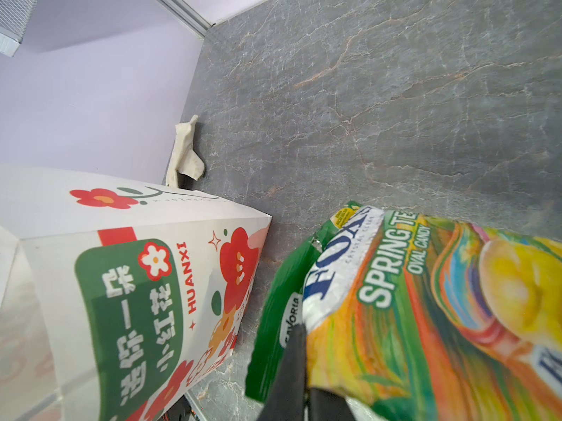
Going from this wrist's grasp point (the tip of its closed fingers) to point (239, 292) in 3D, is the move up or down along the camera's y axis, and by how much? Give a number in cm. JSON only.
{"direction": "down", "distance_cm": 4.6}

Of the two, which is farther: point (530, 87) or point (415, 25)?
point (415, 25)

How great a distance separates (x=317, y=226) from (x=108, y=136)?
58.5 cm

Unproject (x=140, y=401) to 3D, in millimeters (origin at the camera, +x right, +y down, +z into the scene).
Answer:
(-92, 119, 172)

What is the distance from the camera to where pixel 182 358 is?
201 millimetres

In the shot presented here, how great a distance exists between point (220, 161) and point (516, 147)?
452mm

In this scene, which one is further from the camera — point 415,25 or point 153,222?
point 415,25

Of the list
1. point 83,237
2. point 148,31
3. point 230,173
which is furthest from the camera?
point 148,31

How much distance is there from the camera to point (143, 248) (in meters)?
0.171

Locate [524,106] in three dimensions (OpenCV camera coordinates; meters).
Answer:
(0.215, -0.086, 0.184)

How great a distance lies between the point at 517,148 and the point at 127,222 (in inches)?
12.35

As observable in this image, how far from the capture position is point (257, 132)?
16.97 inches

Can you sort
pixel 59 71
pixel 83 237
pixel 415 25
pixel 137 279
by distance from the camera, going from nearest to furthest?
pixel 83 237 < pixel 137 279 < pixel 415 25 < pixel 59 71

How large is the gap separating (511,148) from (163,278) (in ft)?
0.986

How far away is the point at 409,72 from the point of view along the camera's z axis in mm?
258

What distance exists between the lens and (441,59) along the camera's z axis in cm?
23.6

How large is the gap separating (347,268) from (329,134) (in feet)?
0.853

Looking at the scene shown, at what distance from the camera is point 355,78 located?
0.308 metres

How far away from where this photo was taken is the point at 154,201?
22.3 cm

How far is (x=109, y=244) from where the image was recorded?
15.3 cm

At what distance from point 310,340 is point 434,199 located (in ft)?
0.687

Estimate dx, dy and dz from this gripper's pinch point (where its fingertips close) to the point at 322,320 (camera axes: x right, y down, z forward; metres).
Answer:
(0.005, -0.013, -0.017)

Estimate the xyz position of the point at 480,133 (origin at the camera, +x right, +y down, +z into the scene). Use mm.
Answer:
(189, -69, 203)

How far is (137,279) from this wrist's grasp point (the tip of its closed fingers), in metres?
0.119

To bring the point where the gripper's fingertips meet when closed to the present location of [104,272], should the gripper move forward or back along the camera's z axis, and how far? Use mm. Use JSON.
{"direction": "forward", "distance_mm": 50}

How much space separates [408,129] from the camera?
24.9 cm

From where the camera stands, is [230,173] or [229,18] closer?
[230,173]
